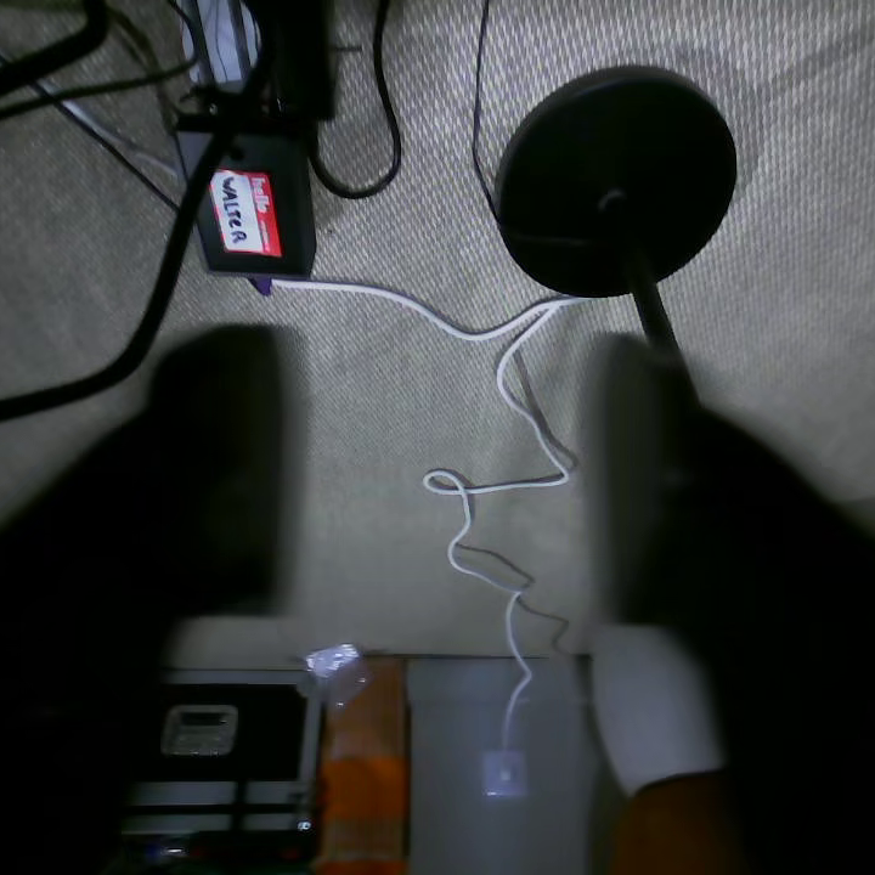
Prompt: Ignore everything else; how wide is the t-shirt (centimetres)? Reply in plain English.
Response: I don't see any t-shirt in this image.

Prompt: Set the gripper width for the labelled black box: how wide is it (centimetres)? Reply in plain English.
Response: 9.6 cm or so.

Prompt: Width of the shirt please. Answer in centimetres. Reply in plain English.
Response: I'd need a view that shows the shirt, and this one doesn't.

